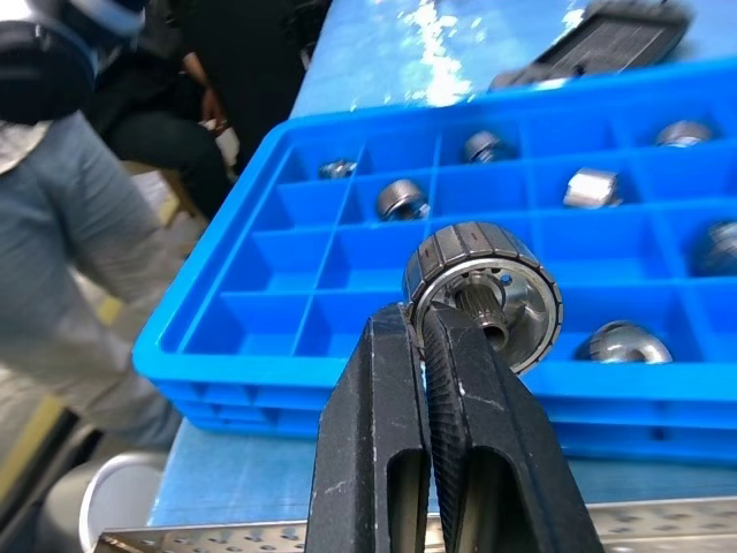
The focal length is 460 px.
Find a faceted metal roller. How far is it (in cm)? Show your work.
Position in the image: (475, 267)
Edges: (407, 266), (561, 317)
Size in the image = sqrt((561 - 407)**2 + (317 - 266)**2) = 162 px
Actual size ~ 3.7 cm
Depth = focal length * actual size / size in the image = 460 * 3.7 / 162 = 10.5 cm
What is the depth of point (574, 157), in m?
0.254
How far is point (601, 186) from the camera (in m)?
0.233
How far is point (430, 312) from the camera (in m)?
0.092
